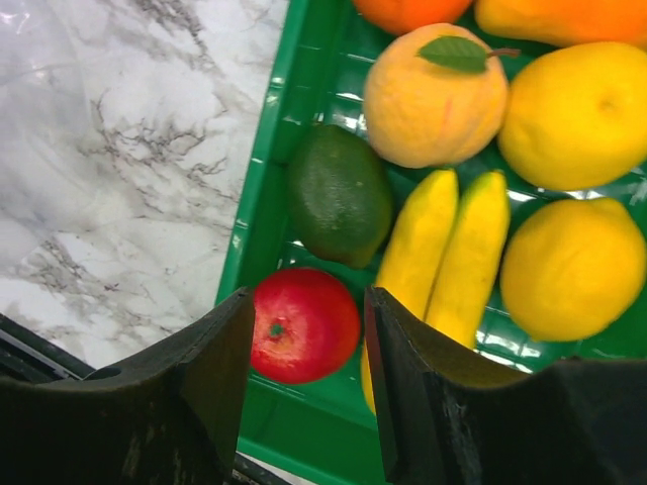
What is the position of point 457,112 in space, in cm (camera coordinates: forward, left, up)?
(19.2, -6.4, 6.5)

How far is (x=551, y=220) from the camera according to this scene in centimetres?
21.5

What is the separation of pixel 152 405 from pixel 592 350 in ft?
0.939

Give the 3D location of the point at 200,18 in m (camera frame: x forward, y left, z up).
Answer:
(0.293, 0.094, 0.170)

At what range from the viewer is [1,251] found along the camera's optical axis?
34.9 cm

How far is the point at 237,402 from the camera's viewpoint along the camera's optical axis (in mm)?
117

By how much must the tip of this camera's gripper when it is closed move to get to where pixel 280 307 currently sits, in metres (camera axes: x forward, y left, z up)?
(0.084, 0.021, -0.017)

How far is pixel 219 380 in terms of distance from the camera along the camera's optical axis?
3.92 inches

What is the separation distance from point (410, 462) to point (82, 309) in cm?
34.9

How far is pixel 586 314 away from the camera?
0.660 feet

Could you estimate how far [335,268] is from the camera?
0.289 meters

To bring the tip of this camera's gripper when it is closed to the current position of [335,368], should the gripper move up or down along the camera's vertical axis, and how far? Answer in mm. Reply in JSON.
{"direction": "down", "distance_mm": 55}

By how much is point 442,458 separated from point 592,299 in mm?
180

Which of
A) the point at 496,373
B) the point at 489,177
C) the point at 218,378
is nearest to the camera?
the point at 496,373

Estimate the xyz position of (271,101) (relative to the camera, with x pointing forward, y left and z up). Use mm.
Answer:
(224, 31, 82)

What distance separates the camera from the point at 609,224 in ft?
0.661

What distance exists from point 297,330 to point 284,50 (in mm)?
159

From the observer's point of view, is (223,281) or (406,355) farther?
(223,281)

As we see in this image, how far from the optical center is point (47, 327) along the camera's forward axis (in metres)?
0.349

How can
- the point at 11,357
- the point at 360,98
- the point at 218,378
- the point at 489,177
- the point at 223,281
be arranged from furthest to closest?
the point at 11,357 → the point at 360,98 → the point at 223,281 → the point at 489,177 → the point at 218,378

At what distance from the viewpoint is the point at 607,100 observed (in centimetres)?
18.0

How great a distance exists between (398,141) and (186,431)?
0.175 m

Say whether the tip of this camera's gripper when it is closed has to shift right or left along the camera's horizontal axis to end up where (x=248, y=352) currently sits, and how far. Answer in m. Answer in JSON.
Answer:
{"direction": "left", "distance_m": 0.021}

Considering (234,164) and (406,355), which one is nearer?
(406,355)

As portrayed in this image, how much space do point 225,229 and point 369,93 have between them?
6.11 inches

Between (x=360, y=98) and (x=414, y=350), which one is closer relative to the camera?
(x=414, y=350)

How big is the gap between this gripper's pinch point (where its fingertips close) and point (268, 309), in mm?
92
